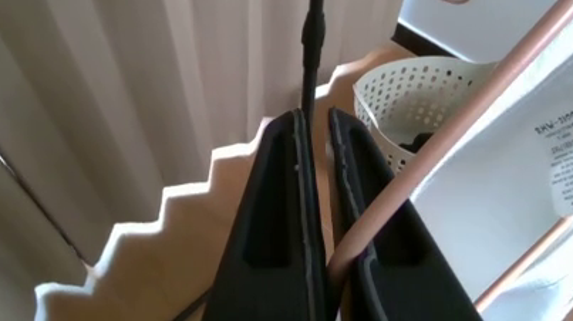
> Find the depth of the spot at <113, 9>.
roughly 78 cm
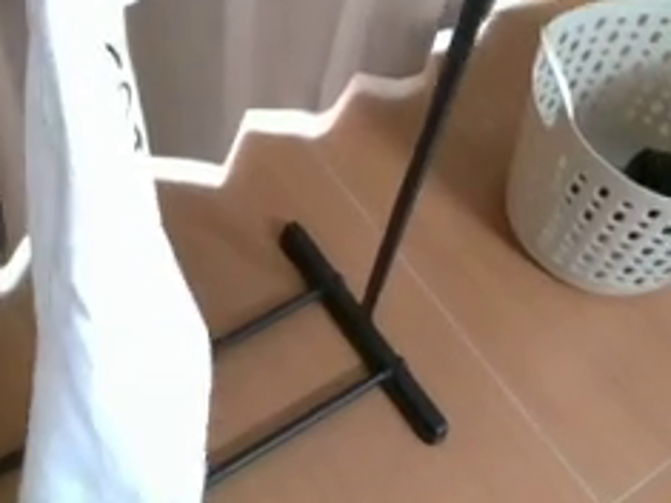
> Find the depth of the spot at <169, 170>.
roughly 146 cm
